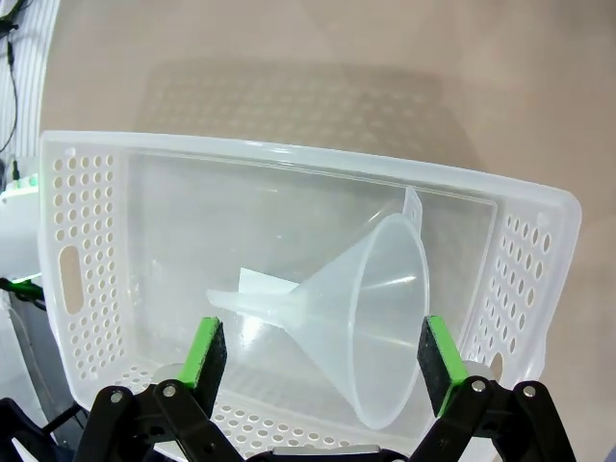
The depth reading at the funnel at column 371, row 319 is 219 millimetres.
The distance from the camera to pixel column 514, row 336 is 136 millimetres.
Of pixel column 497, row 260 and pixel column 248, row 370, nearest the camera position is pixel column 497, row 260.
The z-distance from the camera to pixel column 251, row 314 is 239 millimetres.
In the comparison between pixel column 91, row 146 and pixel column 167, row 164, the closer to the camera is pixel column 91, row 146.
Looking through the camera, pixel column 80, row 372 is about 215 millimetres away.
